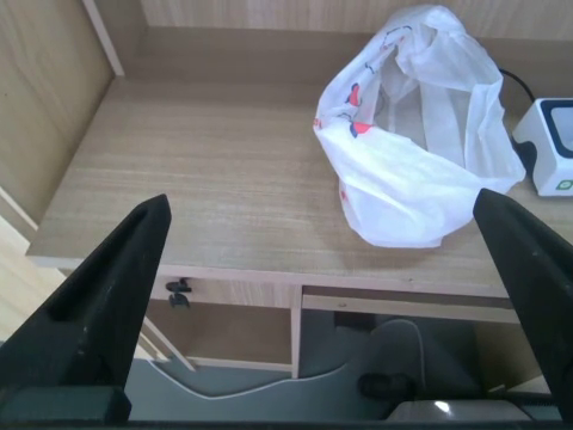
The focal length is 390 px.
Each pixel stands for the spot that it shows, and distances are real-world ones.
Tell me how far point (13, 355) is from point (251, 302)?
49.1 cm

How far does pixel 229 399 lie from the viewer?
3.247ft

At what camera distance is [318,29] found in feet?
2.231

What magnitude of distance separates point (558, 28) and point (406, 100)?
32.2 centimetres

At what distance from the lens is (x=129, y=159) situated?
51.5cm

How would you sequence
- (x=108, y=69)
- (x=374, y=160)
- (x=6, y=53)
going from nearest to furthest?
(x=374, y=160) → (x=6, y=53) → (x=108, y=69)

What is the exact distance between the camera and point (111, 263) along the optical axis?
9.6 centimetres

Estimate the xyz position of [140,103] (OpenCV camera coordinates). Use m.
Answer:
(-0.213, -0.163, 0.577)

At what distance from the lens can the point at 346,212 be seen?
0.409m

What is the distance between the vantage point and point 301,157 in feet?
1.705

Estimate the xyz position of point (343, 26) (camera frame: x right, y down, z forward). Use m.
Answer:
(0.097, -0.319, 0.674)

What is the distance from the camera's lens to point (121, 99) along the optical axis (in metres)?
0.582

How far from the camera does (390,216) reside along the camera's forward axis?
0.391 metres

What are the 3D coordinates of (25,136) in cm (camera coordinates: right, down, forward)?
(-30.7, -9.2, 46.1)

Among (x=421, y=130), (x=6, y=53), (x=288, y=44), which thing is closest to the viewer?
(x=6, y=53)

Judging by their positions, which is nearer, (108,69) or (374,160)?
(374,160)

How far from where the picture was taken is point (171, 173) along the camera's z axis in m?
0.501

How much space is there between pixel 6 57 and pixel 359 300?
49.5cm

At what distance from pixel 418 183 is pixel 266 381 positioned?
804 millimetres

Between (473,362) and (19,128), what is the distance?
3.649 feet

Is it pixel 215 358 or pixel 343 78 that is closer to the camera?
pixel 343 78

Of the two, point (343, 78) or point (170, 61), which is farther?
point (170, 61)

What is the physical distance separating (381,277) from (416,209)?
0.082 metres
